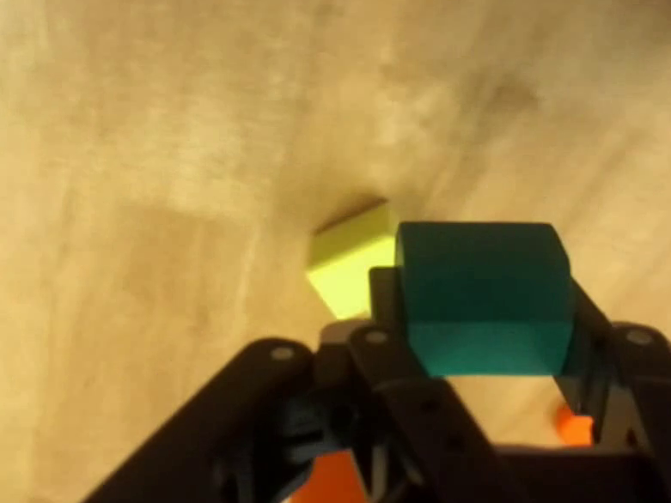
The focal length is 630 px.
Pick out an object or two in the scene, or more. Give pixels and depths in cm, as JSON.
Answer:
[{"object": "green cube", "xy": [484, 342], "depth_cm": 14.0}]

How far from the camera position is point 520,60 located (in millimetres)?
207

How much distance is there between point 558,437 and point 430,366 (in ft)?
0.762

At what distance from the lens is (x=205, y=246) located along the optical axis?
0.813 feet

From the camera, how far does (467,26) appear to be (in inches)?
7.83

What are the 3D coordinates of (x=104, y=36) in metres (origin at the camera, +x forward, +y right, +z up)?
(0.194, -0.071, 0.066)

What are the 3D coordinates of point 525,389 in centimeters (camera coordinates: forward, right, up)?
(31.8, 9.6, -7.0)

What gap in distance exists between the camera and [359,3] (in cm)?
19.2

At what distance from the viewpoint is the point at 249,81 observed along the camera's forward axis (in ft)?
0.677

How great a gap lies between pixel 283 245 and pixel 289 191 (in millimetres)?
26

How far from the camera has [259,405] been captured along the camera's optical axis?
4.10 inches

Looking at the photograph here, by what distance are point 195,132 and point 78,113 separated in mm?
38

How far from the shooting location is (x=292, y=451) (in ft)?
0.392

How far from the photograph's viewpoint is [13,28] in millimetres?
191

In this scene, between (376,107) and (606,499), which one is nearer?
(606,499)

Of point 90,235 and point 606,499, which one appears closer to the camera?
point 606,499

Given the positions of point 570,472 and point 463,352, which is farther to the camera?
point 463,352

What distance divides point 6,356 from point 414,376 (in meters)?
0.232
